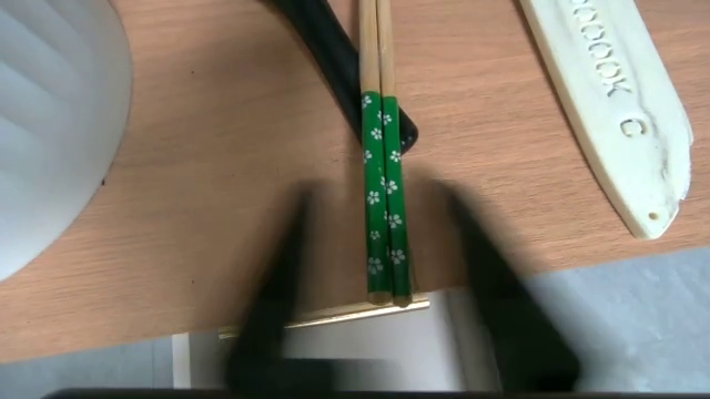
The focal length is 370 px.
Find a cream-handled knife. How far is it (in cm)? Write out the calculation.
Location: (622, 105)
Edges: (572, 126), (670, 83)
Apparent size = √((670 − 572)² + (126 − 83)²) = 107 px
Physical size ≈ 4.9 cm
Depth = focal length × physical size ÷ apparent size = 370 × 4.9 ÷ 107 = 16.9 cm
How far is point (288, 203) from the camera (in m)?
0.155
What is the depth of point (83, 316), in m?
0.143
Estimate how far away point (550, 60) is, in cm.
16.4
